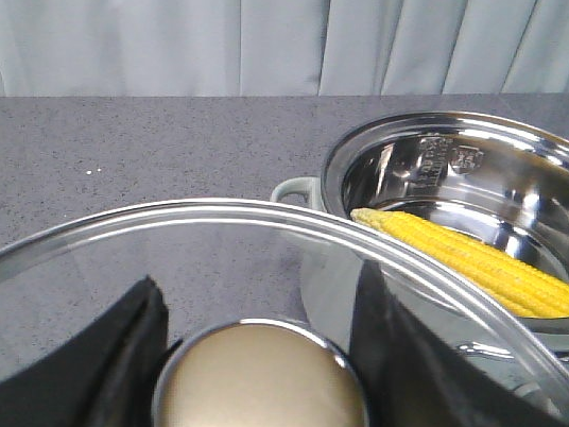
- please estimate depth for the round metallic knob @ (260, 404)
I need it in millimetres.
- Approximately 95 millimeters
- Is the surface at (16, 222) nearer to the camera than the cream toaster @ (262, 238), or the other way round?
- Not in the image
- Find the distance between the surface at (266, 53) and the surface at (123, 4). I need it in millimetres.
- Approximately 193 millimeters
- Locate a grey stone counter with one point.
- (89, 141)
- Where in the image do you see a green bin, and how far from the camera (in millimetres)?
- Not in view
